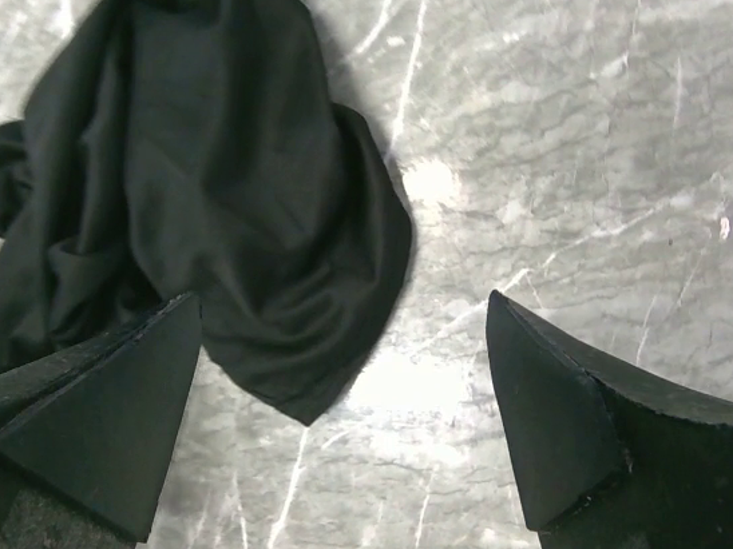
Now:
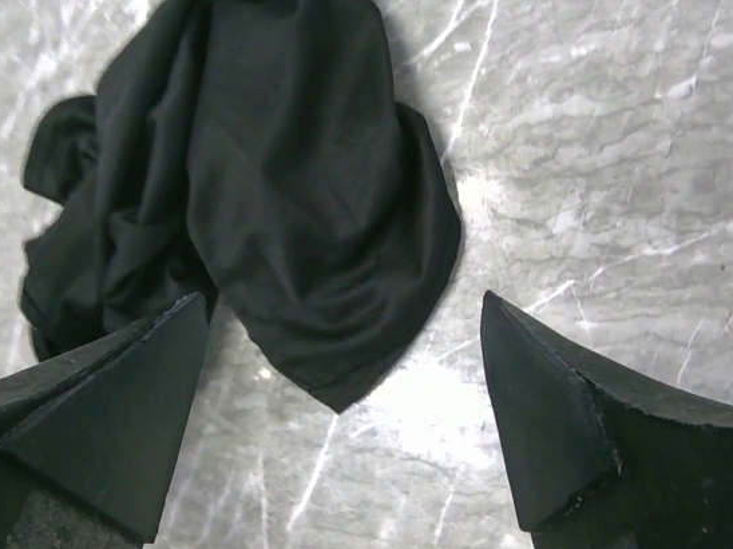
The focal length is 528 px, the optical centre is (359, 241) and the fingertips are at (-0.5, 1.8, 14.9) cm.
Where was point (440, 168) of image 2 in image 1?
[385, 167]
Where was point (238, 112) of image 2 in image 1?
[172, 129]
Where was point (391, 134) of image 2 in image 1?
[330, 137]
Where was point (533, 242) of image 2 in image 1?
[484, 234]
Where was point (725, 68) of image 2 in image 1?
[655, 44]
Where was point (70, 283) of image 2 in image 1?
[17, 321]
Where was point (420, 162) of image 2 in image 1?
[363, 163]
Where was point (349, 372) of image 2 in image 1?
[313, 383]
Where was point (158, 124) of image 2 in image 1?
[91, 148]
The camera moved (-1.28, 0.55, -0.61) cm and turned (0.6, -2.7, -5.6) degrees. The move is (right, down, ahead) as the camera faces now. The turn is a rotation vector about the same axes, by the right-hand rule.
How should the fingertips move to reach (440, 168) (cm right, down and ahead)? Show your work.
In image 1: (385, 167)
Lens distortion: small
With the camera's turn undone = (385, 167) rotated by (-0.6, 2.7, 5.6) degrees = (417, 176)
Disparity in x = 417 − 440 = -23 px
Pixels from centre = 417 − 359 = 58 px
Depth = (focal length × move right − pixels from centre × move ahead) / disparity = (528 × (-1.28) − 58 × (-0.61)) / (-23) = (-675.84 − (-35.38)) / (-23) = -640.46 / (-23) = 27.8 cm
Right of the camera = (x − centre x) × depth / focal length = (440 − 359) × 27.8 / 528 = 4.3 cm
Down from the camera = (y − centre y) × depth / focal length = (168 − 241) × 27.8 / 528 = -3.8 cm
From the fingertips = (right, down, depth) − fingertips = (4.3, -3.8, 27.8) − (-0.5, 1.8, 14.9) = (4.8, -5.6, 12.9) cm
Would the fingertips close on that exact spot? no
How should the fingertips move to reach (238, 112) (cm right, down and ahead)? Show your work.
In image 1: (172, 129)
Lens distortion: small
With the camera's turn undone = (172, 129) rotated by (-0.6, 2.7, 5.6) degrees = (211, 120)
Disparity in x = 211 − 238 = -27 px
Pixels from centre = 211 − 359 = -148 px
Depth = (focal length × move right − pixels from centre × move ahead) / disparity = (528 × (-1.28) − (-148) × (-0.61)) / (-27) = (-675.84 − 90.28) / (-27) = -766.12 / (-27) = 28.4 cm
Right of the camera = (x − centre x) × depth / focal length = (238 − 359) × 28.4 / 528 = -6.5 cm
Down from the camera = (y − centre y) × depth / focal length = (112 − 241) × 28.4 / 528 = -6.9 cm
From the fingertips = (right, down, depth) − fingertips = (-6.5, -6.9, 28.4) − (-0.5, 1.8, 14.9) = (-6.0, -8.7, 13.5) cm
Would the fingertips close on that exact spot? no
